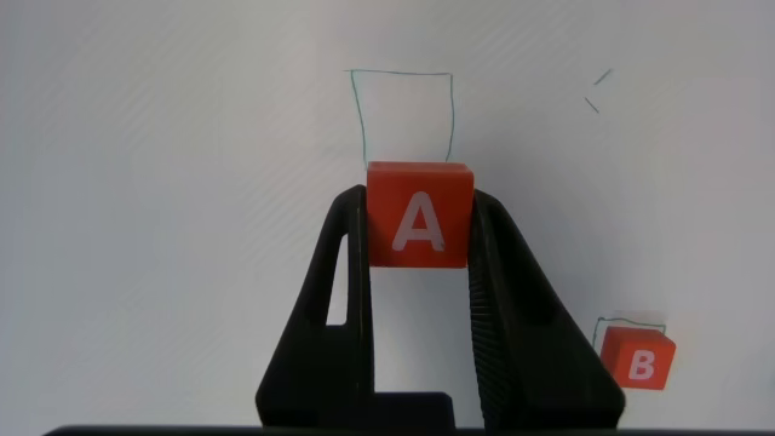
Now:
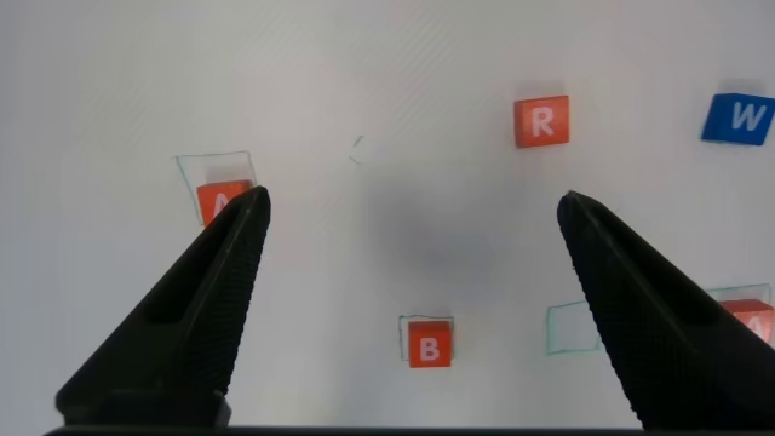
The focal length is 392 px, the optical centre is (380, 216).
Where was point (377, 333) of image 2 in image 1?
hidden
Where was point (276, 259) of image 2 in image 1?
hidden
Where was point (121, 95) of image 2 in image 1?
out of view
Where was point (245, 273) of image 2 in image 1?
on the gripper
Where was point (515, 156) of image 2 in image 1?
out of view
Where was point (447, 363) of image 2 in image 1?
[661, 385]
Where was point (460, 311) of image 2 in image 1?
[677, 320]
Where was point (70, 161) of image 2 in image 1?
[202, 61]
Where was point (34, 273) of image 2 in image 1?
[128, 212]
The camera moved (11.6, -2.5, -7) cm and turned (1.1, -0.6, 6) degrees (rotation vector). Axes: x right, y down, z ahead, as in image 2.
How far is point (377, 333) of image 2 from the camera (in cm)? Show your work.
Match in image 1: hidden, so can't triangulate
Estimated depth ≈ 28.7 cm
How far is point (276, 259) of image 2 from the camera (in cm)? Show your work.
Match in image 1: hidden, so can't triangulate
Estimated depth ≈ 27.4 cm
